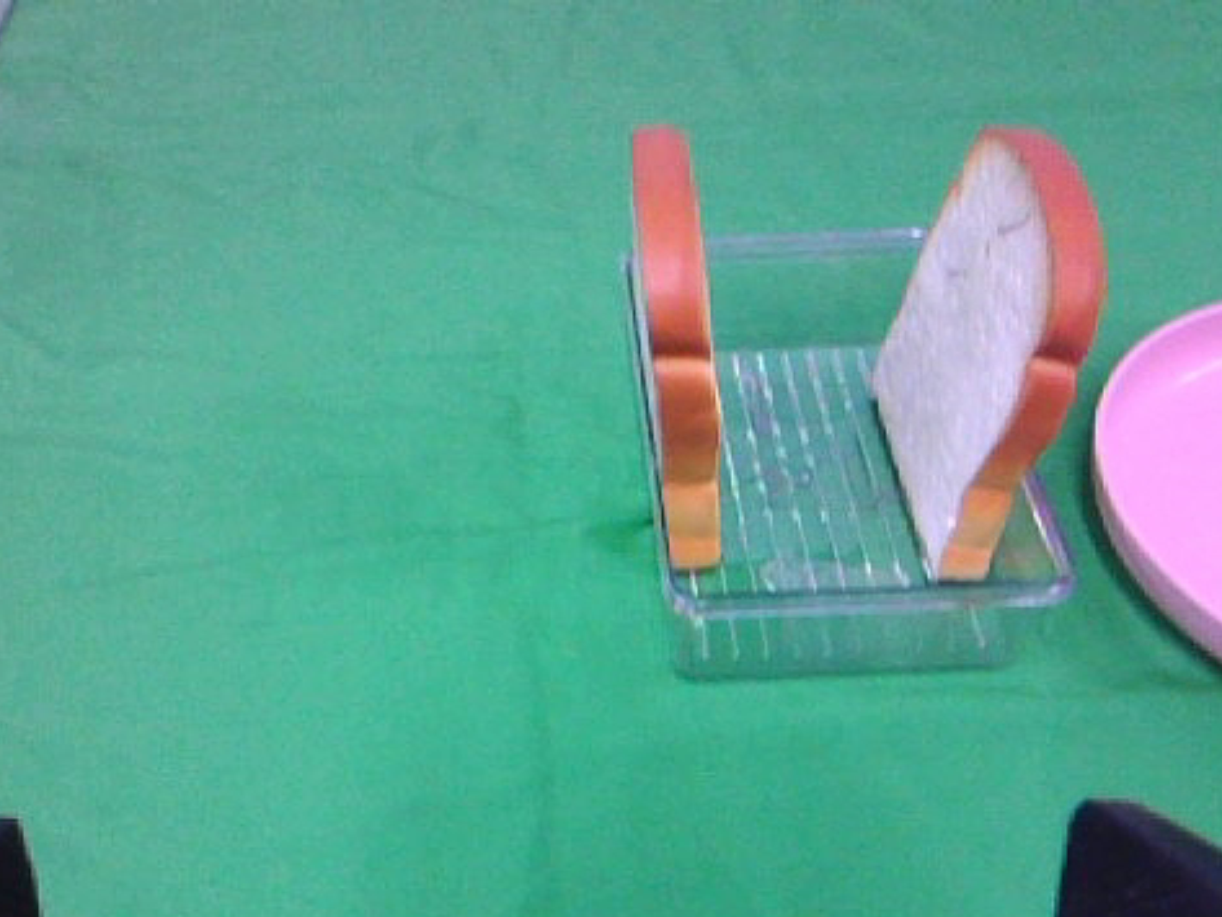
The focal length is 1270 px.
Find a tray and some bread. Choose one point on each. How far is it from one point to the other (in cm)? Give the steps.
Tray: at (753, 605), depth ≈ 42.1 cm
Bread: at (995, 324), depth ≈ 42.8 cm
Offset across the image ≈ 12.4 cm
Depth offset = 42.8 - 42.1 = 0.7 cm
Straight-line distance = √(offset across the image² + depth offset²) = √(12.4² + 0.7²) = 12.4 cm
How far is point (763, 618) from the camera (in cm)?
42.9
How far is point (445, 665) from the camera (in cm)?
45.9
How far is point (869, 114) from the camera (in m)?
0.68
